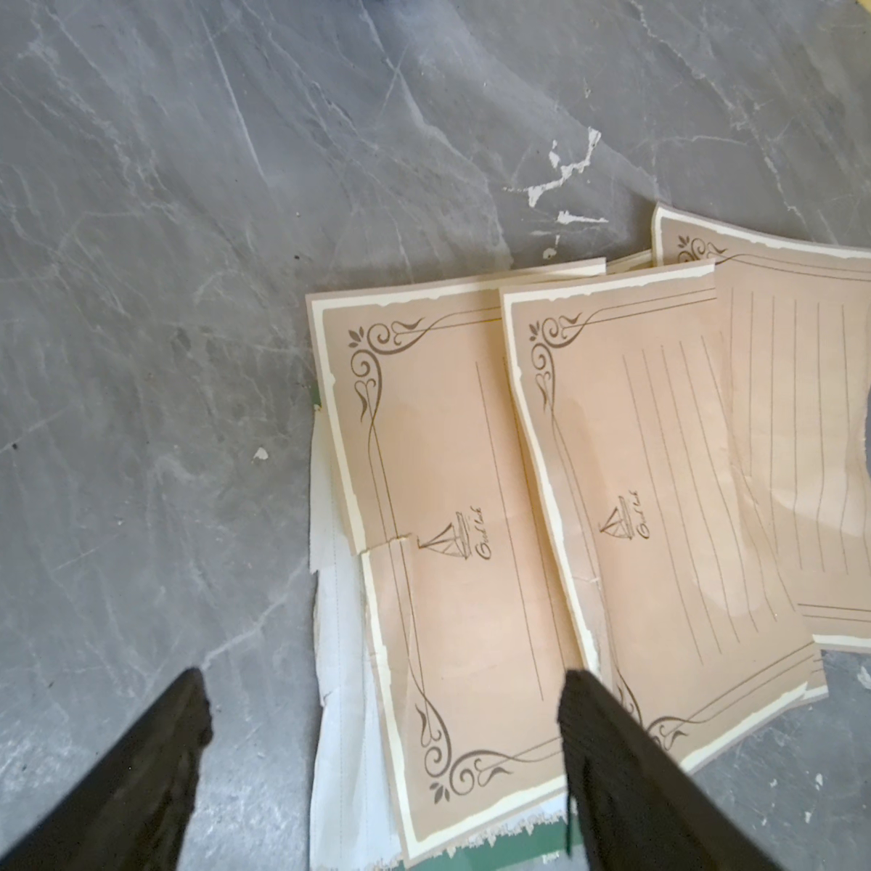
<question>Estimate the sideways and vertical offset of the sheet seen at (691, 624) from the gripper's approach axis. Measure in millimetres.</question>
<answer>130 mm to the right, 73 mm down</answer>
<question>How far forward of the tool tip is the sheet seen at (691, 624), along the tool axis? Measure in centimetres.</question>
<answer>approximately 8.2 cm</answer>
